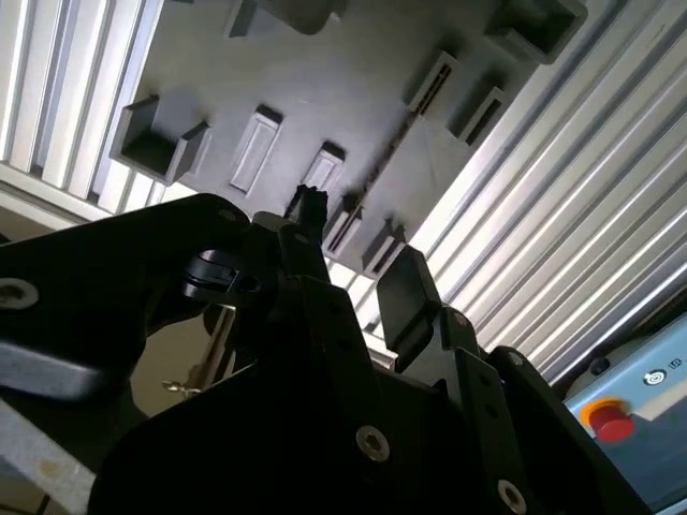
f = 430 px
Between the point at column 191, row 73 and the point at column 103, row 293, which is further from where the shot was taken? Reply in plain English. Depth comparison of the point at column 103, row 293 and the point at column 191, row 73: the farther is the point at column 191, row 73.
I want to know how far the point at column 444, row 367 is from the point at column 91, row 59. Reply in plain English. The 3D distance between the point at column 444, row 367 and the point at column 91, row 59 comes to 284 mm.
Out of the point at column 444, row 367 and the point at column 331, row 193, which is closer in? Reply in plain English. Checking the point at column 444, row 367 against the point at column 331, row 193, the one with less depth is the point at column 444, row 367.
